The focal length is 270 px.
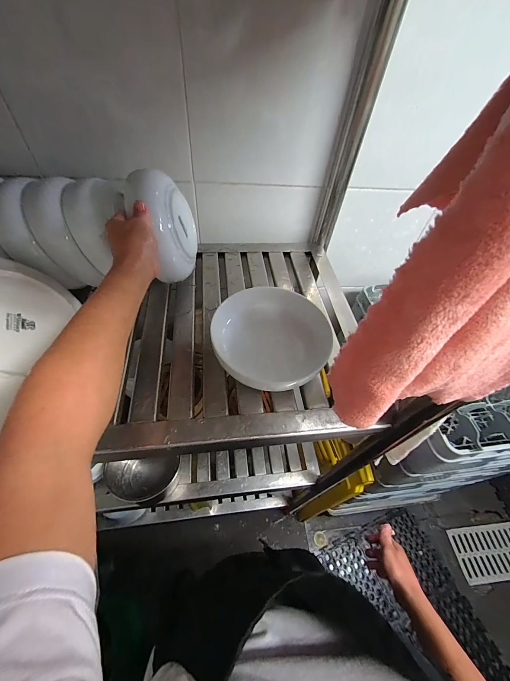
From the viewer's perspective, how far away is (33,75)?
462 millimetres

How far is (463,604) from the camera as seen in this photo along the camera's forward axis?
1.142 meters

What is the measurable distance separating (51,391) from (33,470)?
66 millimetres

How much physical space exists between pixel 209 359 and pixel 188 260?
0.189 meters

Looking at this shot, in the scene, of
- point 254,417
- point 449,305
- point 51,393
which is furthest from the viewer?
point 254,417

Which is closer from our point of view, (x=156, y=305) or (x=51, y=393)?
(x=51, y=393)

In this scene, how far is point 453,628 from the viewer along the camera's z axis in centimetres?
110.4

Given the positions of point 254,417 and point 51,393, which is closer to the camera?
point 51,393

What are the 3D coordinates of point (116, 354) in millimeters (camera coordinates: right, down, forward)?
(-157, 15, 308)

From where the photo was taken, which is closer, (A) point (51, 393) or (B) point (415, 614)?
(A) point (51, 393)

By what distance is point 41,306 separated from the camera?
374mm

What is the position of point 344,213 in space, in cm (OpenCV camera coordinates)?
(20.7, -29.3, 62.9)

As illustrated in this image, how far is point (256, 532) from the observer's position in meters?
1.212

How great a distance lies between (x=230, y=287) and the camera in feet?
1.924

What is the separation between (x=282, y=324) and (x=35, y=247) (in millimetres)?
421

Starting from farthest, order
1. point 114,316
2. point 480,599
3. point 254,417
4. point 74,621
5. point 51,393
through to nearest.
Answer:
point 480,599 → point 254,417 → point 114,316 → point 51,393 → point 74,621

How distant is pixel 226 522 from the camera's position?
47.60 inches

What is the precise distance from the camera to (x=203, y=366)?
46.5 cm

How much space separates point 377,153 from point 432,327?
528mm

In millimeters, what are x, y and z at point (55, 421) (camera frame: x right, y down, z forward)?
(-171, 70, 234)

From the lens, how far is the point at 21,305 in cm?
35.5

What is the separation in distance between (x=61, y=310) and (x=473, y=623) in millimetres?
1814

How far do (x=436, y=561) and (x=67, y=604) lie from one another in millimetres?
1639
